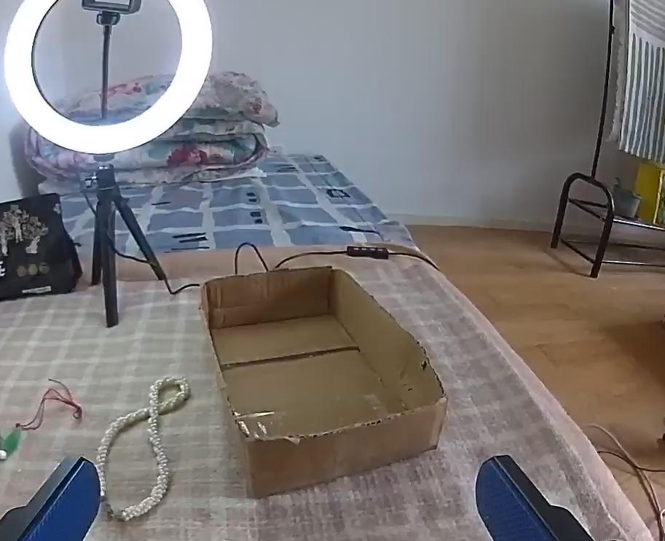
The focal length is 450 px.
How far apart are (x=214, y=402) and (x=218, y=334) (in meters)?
0.12

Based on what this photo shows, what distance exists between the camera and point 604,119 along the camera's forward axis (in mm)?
1568

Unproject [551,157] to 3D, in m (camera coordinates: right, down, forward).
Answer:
(1.089, -0.583, 2.005)

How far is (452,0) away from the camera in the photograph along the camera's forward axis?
1620 mm

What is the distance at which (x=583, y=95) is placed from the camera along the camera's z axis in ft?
6.19

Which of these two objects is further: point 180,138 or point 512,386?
point 180,138

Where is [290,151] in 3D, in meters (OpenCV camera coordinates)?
(-0.162, -0.490, 1.792)

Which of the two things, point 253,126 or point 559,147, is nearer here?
point 253,126

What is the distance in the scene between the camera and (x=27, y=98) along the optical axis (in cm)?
42.9

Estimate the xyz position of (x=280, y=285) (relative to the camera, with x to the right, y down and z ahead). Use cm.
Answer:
(-6.1, 1.7, 52.7)

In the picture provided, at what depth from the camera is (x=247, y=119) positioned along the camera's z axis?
1212mm

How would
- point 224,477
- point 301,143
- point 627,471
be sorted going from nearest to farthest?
1. point 224,477
2. point 627,471
3. point 301,143

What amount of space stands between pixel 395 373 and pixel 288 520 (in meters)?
0.18

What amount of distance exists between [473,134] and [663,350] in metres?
1.20

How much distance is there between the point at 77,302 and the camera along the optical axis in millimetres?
557

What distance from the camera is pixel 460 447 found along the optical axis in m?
0.37

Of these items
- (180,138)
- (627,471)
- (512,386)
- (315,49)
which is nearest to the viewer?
(512,386)

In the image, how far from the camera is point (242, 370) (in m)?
0.44

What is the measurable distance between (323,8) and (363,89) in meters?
0.38

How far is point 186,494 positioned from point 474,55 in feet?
6.46

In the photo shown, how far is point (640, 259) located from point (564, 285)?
80.2cm

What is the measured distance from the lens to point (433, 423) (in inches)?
13.06

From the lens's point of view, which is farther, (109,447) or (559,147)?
(559,147)
